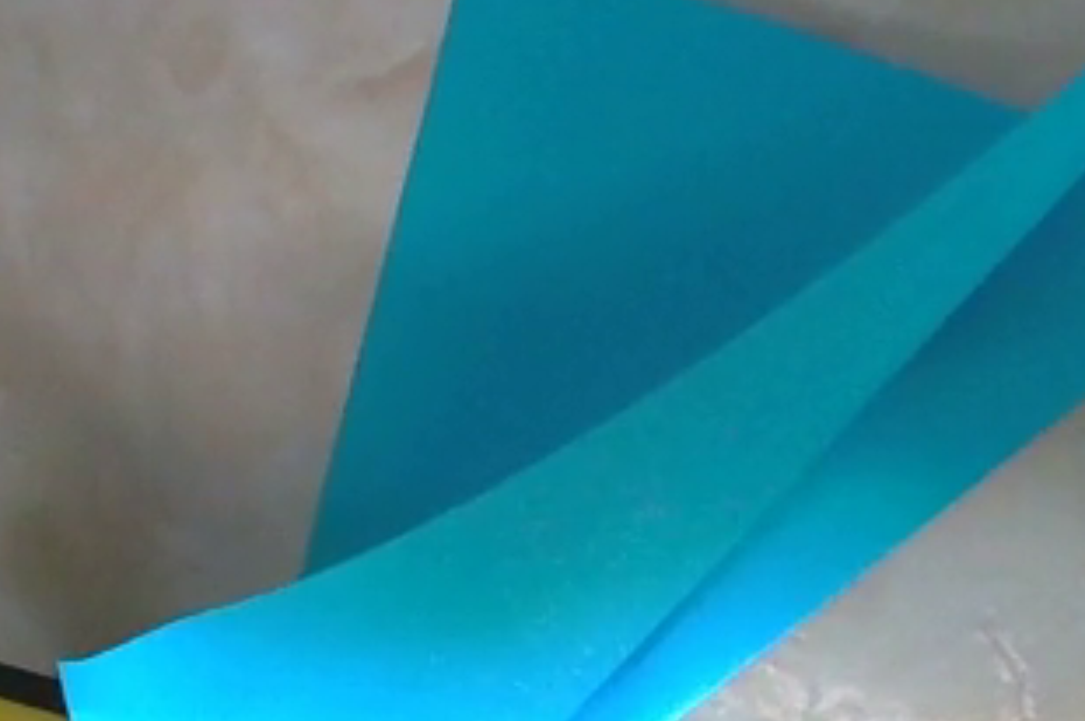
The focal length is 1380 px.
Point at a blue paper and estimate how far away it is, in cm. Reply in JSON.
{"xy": [733, 285], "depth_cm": 13.5}
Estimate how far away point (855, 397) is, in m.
0.121
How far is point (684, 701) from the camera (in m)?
0.147
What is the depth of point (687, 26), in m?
0.132
